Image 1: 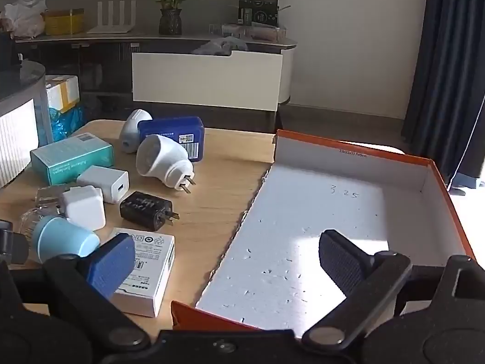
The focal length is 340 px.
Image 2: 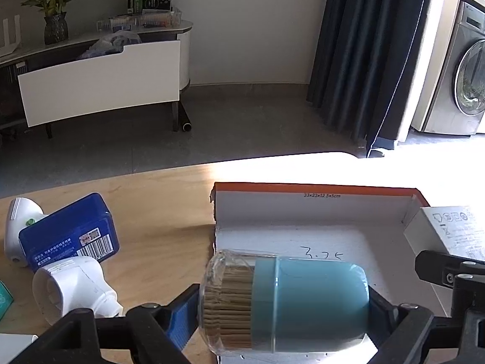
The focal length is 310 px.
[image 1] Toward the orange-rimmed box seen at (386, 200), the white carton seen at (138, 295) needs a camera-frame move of 27.0 centimeters right, 4.3 centimeters up and 18.1 centimeters forward.
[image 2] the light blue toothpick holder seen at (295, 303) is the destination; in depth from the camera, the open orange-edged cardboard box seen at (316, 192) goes closer
